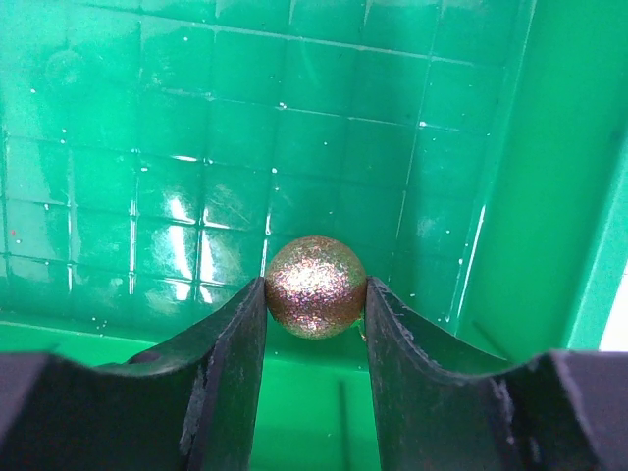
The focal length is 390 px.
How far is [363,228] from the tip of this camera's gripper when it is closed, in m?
0.03

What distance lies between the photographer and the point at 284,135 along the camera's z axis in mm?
151

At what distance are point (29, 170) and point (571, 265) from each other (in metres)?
0.20

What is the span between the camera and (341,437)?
13.2 centimetres

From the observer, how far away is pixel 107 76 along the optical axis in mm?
147

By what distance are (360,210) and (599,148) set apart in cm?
8.1

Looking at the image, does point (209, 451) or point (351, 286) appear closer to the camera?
point (209, 451)

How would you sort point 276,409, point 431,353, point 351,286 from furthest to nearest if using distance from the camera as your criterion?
point 351,286 > point 276,409 > point 431,353

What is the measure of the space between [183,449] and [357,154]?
127mm

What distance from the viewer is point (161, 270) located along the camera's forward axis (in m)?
0.16

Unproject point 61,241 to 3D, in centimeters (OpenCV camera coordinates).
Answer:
(-11.0, 0.1, 16.3)

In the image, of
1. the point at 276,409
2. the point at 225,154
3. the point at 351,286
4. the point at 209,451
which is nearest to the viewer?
the point at 209,451

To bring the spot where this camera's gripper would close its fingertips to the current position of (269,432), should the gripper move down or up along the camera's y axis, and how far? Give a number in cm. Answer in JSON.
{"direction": "down", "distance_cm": 2.4}

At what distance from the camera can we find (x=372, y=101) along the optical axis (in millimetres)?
147

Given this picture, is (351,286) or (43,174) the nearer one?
(351,286)

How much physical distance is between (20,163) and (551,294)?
0.20 m

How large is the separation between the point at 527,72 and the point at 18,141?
201 mm

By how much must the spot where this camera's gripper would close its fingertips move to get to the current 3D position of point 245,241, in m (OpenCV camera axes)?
(-0.028, -0.018, 0.011)

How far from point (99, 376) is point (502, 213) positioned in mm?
146

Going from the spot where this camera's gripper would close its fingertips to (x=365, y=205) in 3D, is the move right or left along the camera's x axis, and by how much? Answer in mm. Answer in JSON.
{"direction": "right", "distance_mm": 21}

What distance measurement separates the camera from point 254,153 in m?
0.15

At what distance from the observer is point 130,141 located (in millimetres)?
152

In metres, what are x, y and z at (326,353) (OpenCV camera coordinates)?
(0.004, 0.050, 0.168)

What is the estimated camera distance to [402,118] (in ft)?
0.49

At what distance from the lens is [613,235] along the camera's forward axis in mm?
99

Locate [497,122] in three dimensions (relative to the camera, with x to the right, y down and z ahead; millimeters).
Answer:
(69, -46, 148)

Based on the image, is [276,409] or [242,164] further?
[242,164]
